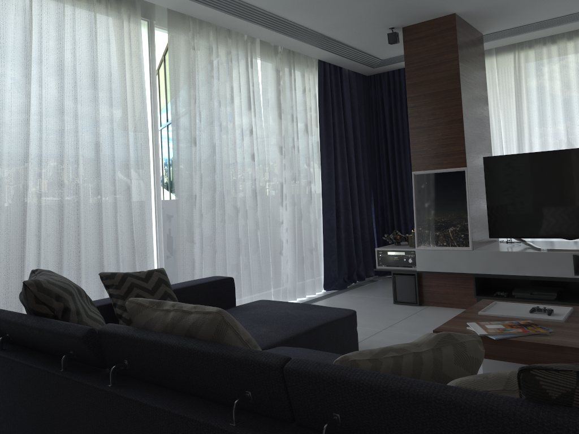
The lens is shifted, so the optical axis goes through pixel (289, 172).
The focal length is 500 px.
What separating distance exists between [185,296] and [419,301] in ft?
7.48

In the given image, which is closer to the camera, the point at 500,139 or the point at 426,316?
the point at 426,316

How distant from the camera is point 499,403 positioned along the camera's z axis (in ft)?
3.07

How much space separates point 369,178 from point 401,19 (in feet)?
7.97

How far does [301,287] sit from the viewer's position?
5.06 m

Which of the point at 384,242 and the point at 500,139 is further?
the point at 384,242

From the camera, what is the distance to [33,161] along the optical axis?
122 inches

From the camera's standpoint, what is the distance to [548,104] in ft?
17.3

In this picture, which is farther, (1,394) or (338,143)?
(338,143)

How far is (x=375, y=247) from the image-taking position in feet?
20.7

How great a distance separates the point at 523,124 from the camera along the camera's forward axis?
17.7 ft

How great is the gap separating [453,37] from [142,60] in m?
2.62

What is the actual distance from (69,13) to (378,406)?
325 centimetres

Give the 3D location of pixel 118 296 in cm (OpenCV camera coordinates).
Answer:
(-91, 66, 267)

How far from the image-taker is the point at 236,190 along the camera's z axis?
437cm

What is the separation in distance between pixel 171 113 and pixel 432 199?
2353mm

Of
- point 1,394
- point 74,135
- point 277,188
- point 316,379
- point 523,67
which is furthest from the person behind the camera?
point 523,67

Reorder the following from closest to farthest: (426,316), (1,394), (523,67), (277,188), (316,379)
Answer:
(316,379) → (1,394) → (426,316) → (277,188) → (523,67)

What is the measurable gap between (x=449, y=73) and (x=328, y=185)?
1.85 m

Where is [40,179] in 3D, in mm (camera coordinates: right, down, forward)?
(-1544, 43, 3104)

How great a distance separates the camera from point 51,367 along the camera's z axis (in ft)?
6.00

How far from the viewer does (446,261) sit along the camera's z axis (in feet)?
14.1

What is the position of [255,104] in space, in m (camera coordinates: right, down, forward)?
(-0.32, -0.64, 4.74)
